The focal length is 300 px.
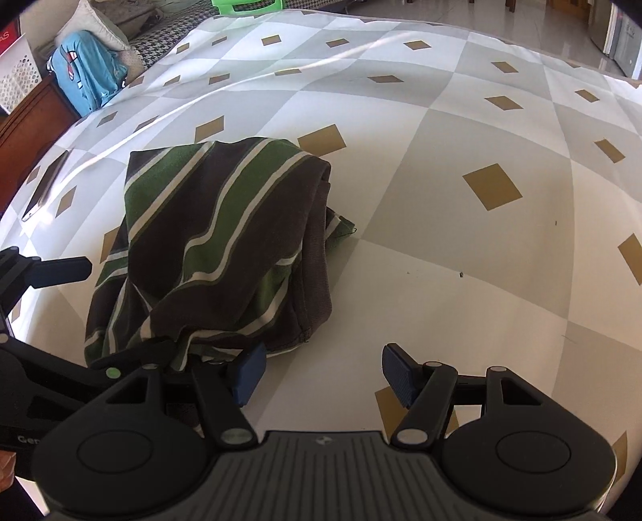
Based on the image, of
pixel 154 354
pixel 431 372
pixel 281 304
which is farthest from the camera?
pixel 281 304

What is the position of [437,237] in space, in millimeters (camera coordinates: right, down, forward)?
(83, -30, 205)

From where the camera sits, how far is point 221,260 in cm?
16.2

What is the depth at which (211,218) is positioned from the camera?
175mm

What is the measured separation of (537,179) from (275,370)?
27.4 centimetres

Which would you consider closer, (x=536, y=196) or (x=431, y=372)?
(x=431, y=372)

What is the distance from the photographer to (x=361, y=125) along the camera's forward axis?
27.8 cm

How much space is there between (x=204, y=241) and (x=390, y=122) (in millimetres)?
223

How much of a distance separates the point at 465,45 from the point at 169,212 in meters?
0.604

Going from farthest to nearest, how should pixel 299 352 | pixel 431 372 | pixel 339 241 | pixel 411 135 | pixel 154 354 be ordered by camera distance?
pixel 411 135
pixel 339 241
pixel 299 352
pixel 154 354
pixel 431 372

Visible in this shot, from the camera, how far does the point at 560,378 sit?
0.465ft

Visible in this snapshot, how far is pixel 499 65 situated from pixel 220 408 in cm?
61.0

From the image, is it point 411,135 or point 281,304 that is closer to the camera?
point 281,304

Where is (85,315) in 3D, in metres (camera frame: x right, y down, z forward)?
(-0.255, 0.040, 0.244)

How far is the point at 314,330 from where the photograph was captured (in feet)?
0.572

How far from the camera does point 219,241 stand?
0.166 meters

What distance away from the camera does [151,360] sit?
13.0 centimetres

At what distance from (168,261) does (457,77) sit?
458 mm

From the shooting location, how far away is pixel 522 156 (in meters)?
0.225

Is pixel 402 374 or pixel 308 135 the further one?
pixel 308 135

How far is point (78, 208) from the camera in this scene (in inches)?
12.09

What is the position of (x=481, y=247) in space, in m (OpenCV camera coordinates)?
(0.114, -0.022, 0.194)

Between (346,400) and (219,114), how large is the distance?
1.268 feet
